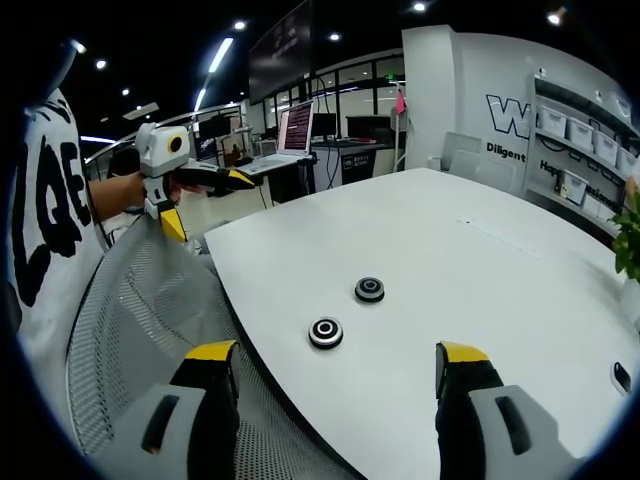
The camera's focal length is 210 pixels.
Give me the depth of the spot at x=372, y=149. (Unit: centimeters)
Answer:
221.5 cm.
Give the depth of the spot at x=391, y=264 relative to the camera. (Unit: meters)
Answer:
0.379 m.
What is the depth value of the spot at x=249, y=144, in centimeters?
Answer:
353.8 cm.
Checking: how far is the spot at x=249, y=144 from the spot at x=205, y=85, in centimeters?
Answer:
181.9 cm.
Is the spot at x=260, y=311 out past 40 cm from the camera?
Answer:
No.
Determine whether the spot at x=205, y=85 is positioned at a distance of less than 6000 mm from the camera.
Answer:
Yes.
